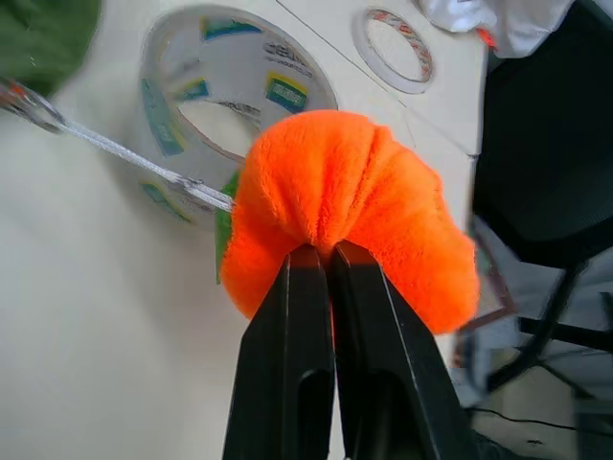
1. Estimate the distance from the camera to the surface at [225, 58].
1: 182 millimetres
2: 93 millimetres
1
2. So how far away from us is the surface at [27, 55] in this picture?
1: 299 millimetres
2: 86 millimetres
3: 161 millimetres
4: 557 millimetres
3
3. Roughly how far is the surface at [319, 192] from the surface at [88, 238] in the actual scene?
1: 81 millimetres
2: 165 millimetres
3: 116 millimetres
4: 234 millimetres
3
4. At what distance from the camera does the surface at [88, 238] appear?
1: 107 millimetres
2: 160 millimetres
2
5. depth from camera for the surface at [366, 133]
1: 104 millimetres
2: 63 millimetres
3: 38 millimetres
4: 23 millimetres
1
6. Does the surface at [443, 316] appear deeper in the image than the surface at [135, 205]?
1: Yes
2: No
2
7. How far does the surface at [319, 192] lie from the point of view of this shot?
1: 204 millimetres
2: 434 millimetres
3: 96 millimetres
3
